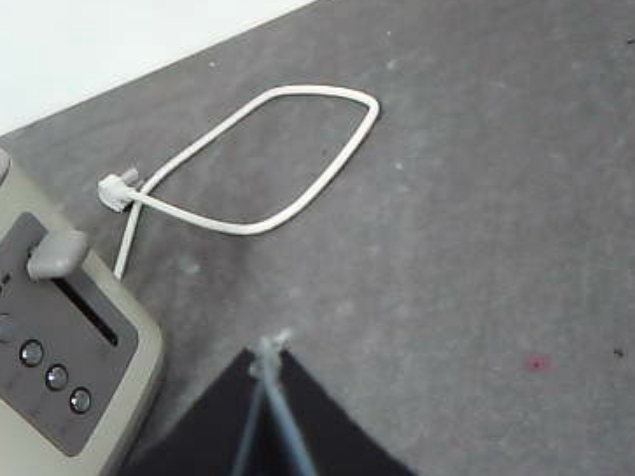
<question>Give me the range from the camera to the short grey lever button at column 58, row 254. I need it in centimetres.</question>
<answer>Roughly 38.8 cm.</answer>
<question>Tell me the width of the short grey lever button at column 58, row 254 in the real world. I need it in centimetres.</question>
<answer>Somewhere near 3.3 cm.</answer>
